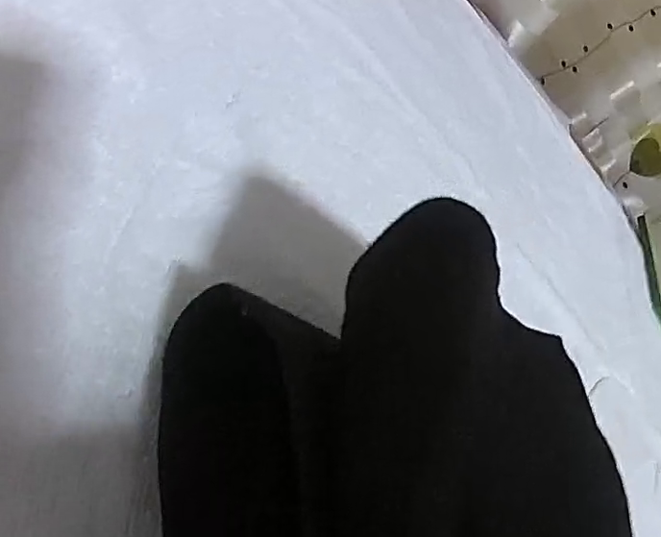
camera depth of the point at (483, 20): 44.2 cm
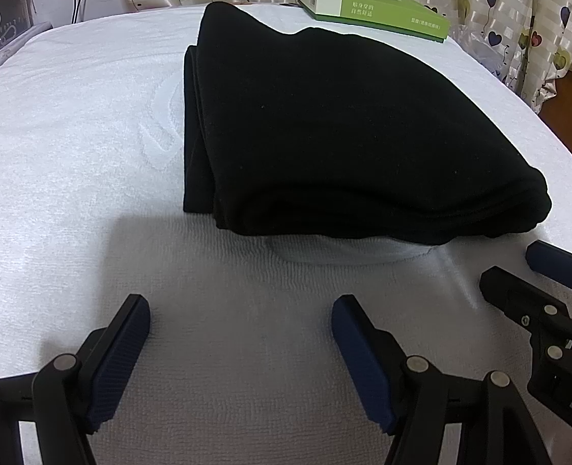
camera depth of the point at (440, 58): 34.5 cm
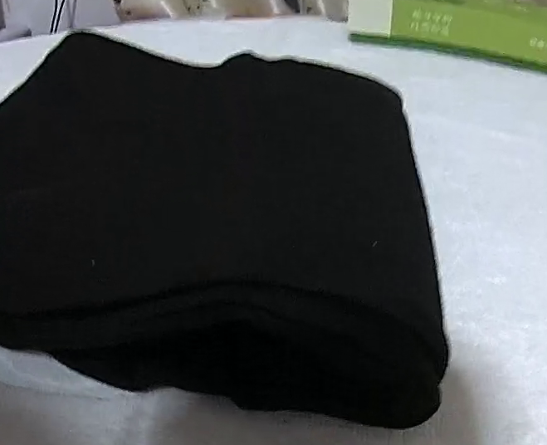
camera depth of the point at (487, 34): 38.7 cm
